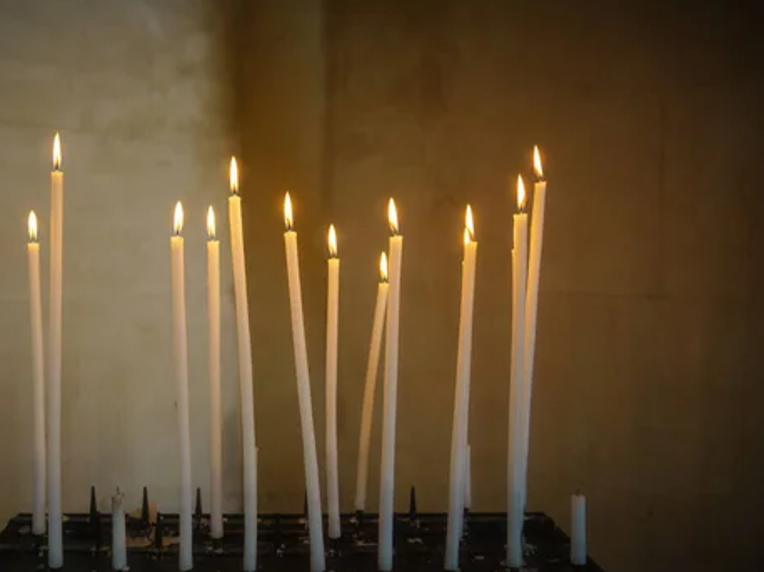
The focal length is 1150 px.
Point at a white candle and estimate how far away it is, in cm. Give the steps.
Pixel: (57, 364)
Opposite edges: (54, 567), (57, 134)
Size in pixels = sqrt((57 - 54)^2 + (567 - 134)^2) = 433 px
Real size: about 31.0 cm
Depth = focal length * real size / size in pixels = 1150 * 31.0 / 433 = 82.3 cm
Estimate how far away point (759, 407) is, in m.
0.969
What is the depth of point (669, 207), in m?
1.021
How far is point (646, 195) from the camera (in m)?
1.036
